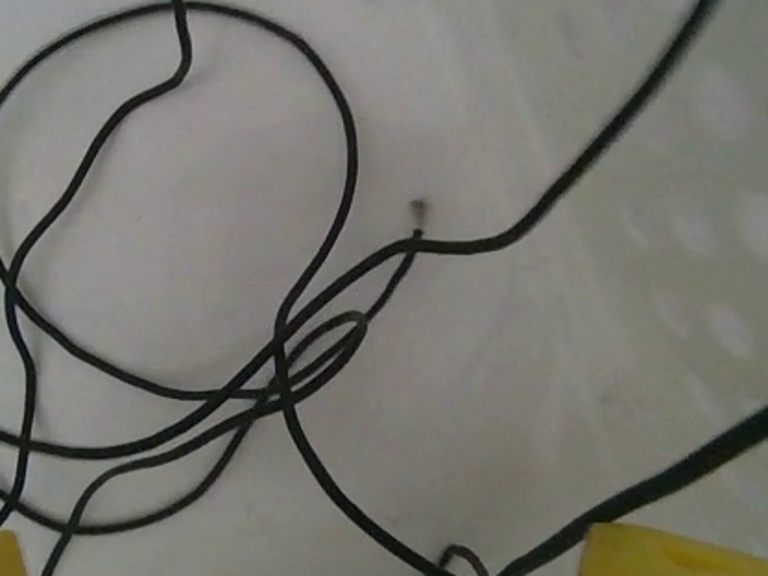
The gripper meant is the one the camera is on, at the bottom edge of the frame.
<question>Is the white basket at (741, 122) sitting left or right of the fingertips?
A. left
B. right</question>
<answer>B</answer>
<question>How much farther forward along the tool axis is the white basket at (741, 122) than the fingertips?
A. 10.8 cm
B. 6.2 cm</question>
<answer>B</answer>
